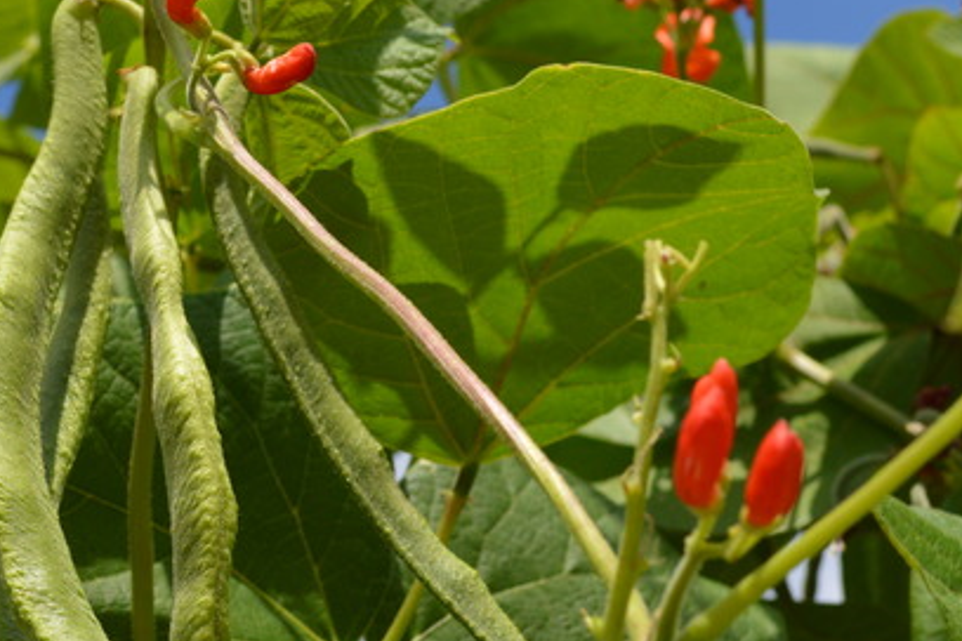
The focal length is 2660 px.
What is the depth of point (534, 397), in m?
0.786
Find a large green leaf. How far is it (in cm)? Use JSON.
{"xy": [272, 484], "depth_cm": 76.7}
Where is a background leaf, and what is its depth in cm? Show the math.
Pixel: (552, 246)
Endpoints: (302, 307), (807, 180)
Size in the image = sqrt((807 - 302)**2 + (307 - 180)**2) = 521 px
True size ~ 14.7 cm
Distance = focal length * true size / size in the image = 2660 * 14.7 / 521 = 75.1 cm
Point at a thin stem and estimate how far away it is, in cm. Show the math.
Pixel: (425, 342)
Endpoints: (156, 12), (647, 625)
Size in the image = sqrt((647 - 156)**2 + (625 - 12)**2) = 785 px
True size ~ 17.5 cm
Distance = focal length * true size / size in the image = 2660 * 17.5 / 785 = 59.3 cm
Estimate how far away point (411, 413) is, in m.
0.769
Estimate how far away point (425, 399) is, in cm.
76.2
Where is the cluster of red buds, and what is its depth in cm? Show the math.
Pixel: (717, 446)
Endpoints: (692, 390), (779, 517)
Size in the image = sqrt((779 - 692)**2 + (517 - 390)**2) = 154 px
True size ~ 3.2 cm
Distance = focal length * true size / size in the image = 2660 * 3.2 / 154 = 55.3 cm
